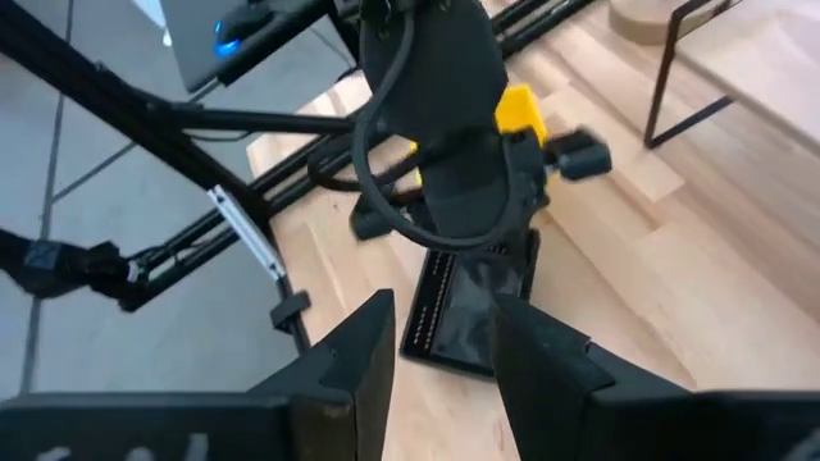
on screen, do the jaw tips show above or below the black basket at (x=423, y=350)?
above
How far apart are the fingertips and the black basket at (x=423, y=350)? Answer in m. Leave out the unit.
0.368
